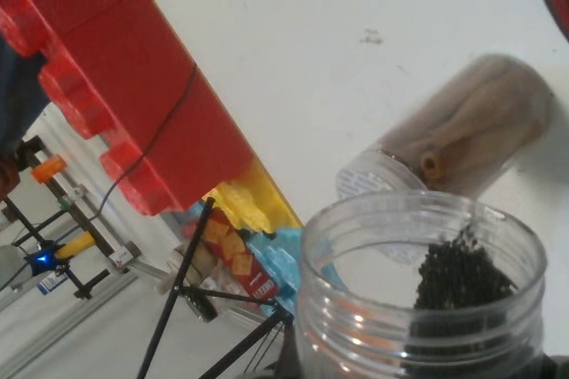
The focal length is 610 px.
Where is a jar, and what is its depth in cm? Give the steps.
Pixel: (455, 144)
Edge pixels: (418, 110), (482, 189)
Apparent size = √((482 - 418)² + (189 - 110)²) = 102 px
Actual size ≈ 5.7 cm
Distance = focal length · actual size / apparent size = 610 · 5.7 / 102 = 34.1 cm
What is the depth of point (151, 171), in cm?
91.0
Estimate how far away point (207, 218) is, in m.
1.151
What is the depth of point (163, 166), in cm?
90.5
